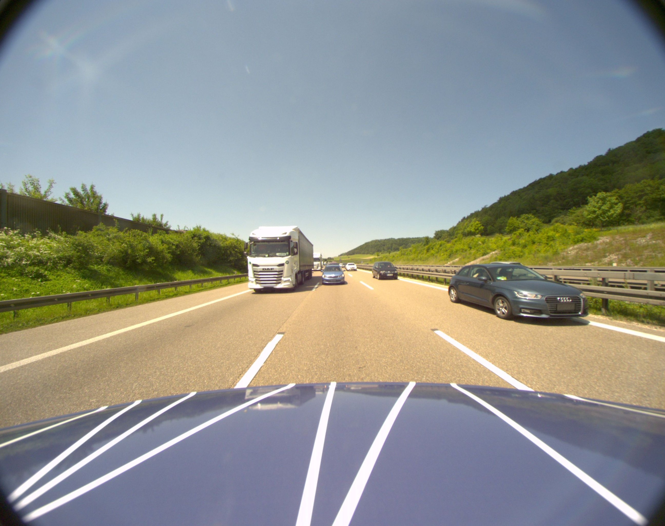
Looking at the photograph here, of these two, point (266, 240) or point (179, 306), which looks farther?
point (266, 240)

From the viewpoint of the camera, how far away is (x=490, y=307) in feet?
20.9

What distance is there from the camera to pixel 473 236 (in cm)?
6704

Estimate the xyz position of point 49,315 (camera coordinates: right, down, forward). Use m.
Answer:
(-9.05, 1.56, 7.42)

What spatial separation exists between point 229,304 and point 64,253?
8.86m

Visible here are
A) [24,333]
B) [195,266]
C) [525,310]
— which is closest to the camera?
[525,310]

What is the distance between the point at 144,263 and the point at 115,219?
20.1 ft

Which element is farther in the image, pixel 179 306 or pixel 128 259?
pixel 128 259

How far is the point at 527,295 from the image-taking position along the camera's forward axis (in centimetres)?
591

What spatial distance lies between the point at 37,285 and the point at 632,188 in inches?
4624

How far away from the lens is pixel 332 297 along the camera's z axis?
1134 cm

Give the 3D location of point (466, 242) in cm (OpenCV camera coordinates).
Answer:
(3887, -679, 6863)

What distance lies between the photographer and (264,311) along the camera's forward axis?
8457 millimetres

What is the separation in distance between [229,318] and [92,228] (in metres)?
16.6

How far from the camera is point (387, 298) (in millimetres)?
10658

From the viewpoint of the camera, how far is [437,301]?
377 inches

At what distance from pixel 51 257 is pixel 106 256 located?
226 centimetres

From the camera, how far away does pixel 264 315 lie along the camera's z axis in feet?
25.6

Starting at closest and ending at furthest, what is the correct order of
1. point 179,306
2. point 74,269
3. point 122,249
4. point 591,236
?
point 179,306 → point 74,269 → point 122,249 → point 591,236

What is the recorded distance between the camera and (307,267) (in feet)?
67.2

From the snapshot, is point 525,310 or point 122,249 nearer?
point 525,310

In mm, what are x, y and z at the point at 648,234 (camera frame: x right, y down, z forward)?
(37187, -3633, 27577)

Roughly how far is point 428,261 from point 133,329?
7571 centimetres
